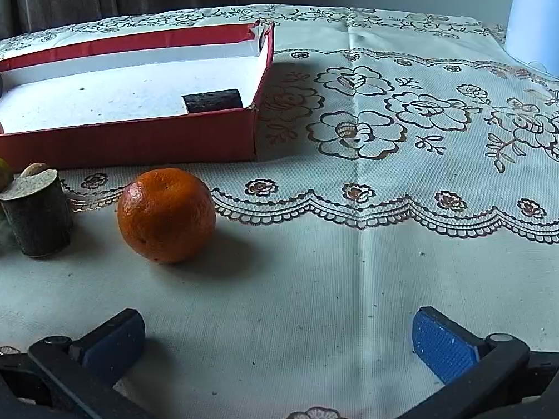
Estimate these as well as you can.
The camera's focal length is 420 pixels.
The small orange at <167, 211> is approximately 0.042 m in width.
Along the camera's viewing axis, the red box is 0.363 m out.
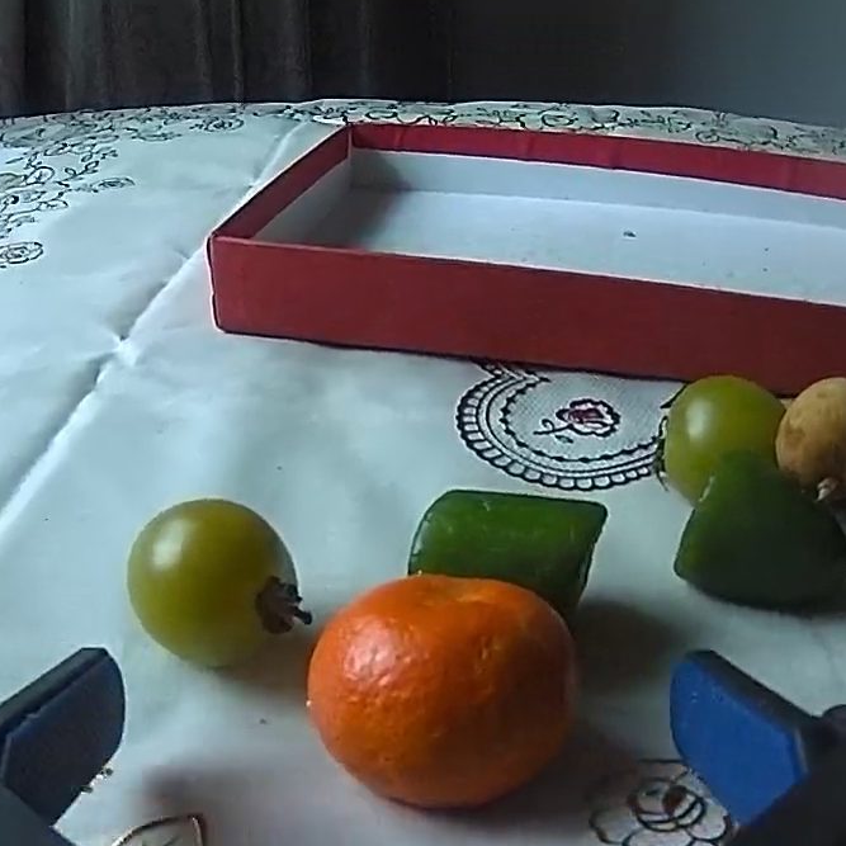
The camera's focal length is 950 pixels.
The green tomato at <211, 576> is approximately 0.032 m in width.
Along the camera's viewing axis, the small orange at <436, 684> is 0.138 m out.
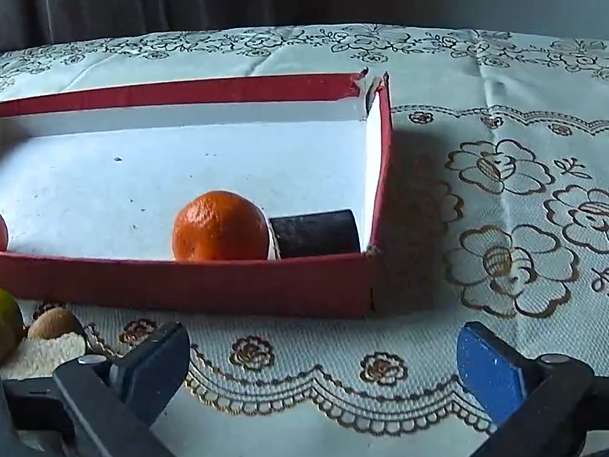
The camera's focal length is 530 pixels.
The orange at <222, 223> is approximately 0.040 m in width.
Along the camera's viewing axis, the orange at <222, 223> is 0.210 m out.
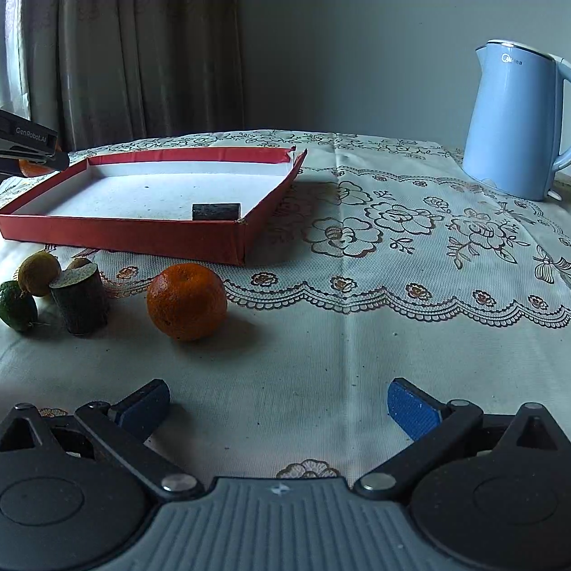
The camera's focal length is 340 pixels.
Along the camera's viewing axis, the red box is 0.364 m out.
